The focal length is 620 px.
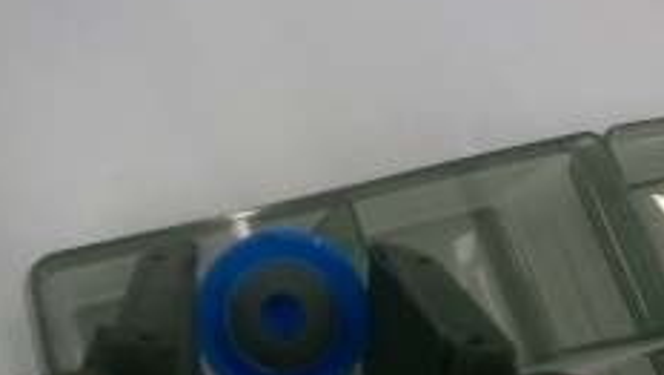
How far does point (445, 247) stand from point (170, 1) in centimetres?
10.7

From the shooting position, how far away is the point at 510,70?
0.700 feet

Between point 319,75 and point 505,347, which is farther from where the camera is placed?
point 319,75

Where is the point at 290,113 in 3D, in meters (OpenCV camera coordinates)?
(-0.013, -0.021, 0.183)

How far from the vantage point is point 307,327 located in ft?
0.280

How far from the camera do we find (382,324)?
8.6cm

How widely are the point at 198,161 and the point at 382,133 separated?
55 millimetres

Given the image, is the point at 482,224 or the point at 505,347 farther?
the point at 482,224

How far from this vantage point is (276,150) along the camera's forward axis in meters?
0.177

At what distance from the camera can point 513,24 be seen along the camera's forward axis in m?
0.221

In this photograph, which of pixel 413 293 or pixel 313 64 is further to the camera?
pixel 313 64

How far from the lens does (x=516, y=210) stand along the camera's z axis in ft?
0.617

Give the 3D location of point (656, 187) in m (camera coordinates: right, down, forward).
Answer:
(0.089, 0.001, 0.191)

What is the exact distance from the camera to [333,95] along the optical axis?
0.190 m

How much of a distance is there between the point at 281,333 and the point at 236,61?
116mm

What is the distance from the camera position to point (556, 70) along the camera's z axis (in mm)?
219

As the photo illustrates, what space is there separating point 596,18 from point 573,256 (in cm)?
9.8

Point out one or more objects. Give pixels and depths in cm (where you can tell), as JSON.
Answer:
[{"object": "blue ring", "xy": [279, 319]}, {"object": "box", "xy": [536, 213], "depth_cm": 18.6}]
